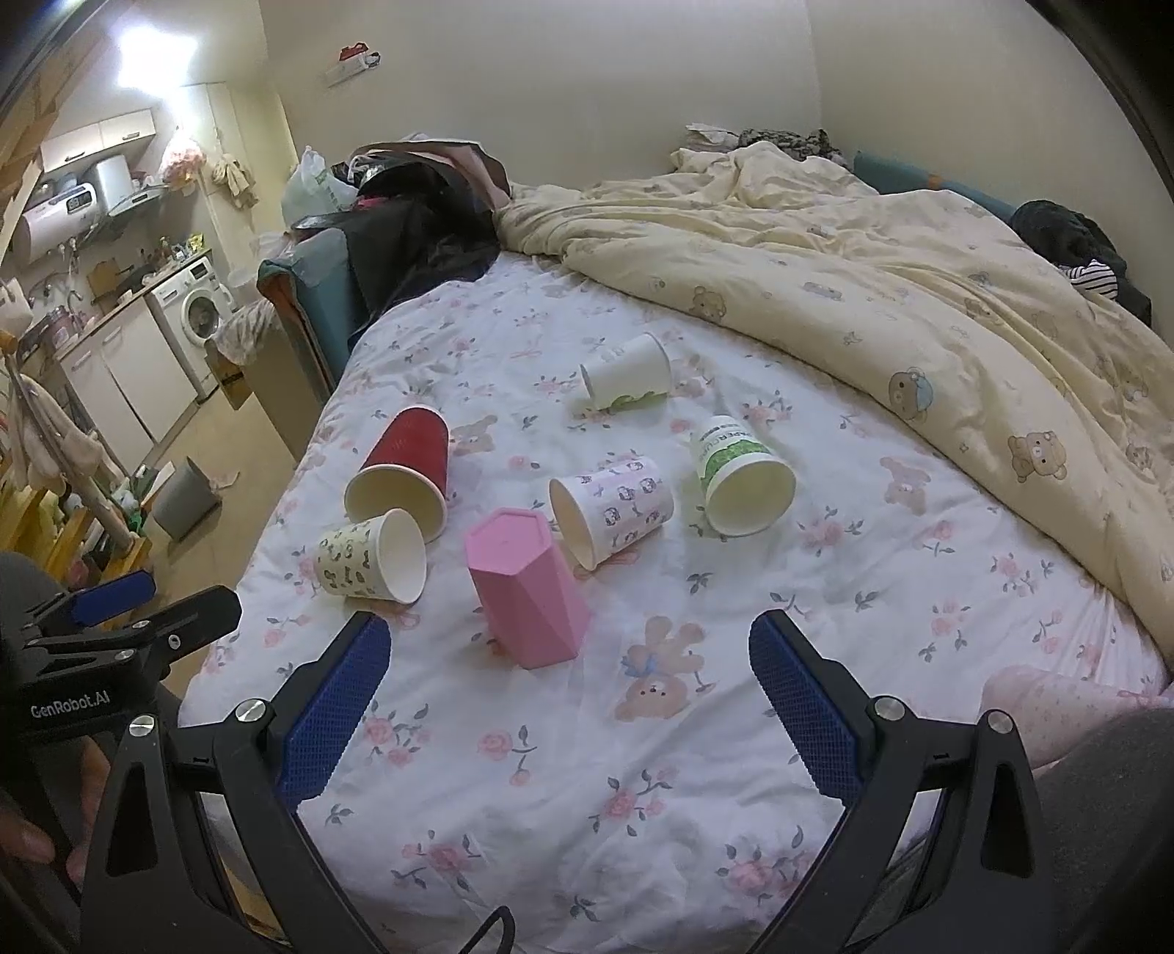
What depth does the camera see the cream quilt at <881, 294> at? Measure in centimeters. 44.8 cm
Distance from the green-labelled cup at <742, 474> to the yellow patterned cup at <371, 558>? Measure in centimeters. 26.1 cm
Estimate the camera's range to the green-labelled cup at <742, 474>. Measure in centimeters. 29.8 cm
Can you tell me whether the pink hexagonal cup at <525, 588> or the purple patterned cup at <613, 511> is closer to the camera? The pink hexagonal cup
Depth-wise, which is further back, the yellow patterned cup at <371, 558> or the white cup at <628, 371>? The white cup
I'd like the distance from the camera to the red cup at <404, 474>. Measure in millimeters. 326 mm
